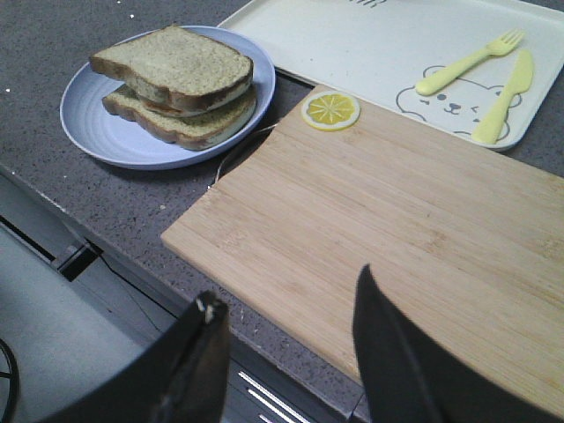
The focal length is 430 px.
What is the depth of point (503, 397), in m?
0.07
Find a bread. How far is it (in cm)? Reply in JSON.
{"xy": [185, 70], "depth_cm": 41.5}
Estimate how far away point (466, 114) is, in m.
0.44
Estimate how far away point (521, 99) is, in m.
0.45
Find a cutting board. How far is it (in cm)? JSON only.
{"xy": [455, 224], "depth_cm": 34.8}
